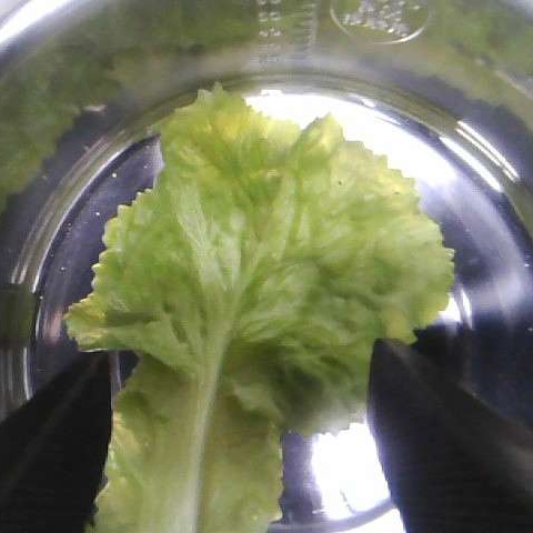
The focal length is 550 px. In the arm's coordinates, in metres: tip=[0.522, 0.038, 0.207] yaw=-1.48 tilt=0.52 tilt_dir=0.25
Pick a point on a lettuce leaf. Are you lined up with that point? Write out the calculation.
Lettuce leaf: pixel (261, 255)
Where the gripper would land: (240, 375)
Error right in the picture ≈ 0.005 m
Error up in the picture ≈ 0.028 m
Picture right, in the arm's axes = (cos(yaw), sin(yaw)) = (cos(-1.48), sin(-1.48)) = (0.091, -0.996)
Picture up, in the arm's axes = (-sin(yaw), cos(yaw)) = (0.996, 0.091)
Move = error right × picture right + error up × picture up = 0.005 × (0.091, -0.996) + 0.028 × (0.996, 0.091) = (0.028, -0.002) m
New position = tip + move = (0.522, 0.038) + (0.028, -0.002) = (0.550, 0.036) m
Distance to move = √(0.028² + (-0.002)²) = 0.028 m
Lined up (within 0.02 m)? 0.028 ≥ 0.02, so no
